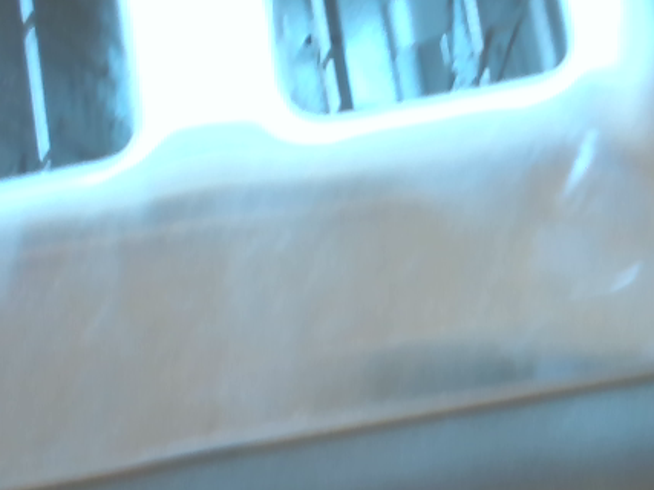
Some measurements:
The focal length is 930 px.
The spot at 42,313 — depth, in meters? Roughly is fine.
0.11 m
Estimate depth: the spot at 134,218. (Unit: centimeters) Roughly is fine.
11 cm
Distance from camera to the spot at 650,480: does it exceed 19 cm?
no
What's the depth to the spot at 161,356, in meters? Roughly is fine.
0.11 m
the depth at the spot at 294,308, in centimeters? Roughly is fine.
11 cm
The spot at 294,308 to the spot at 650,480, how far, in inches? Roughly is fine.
2 in
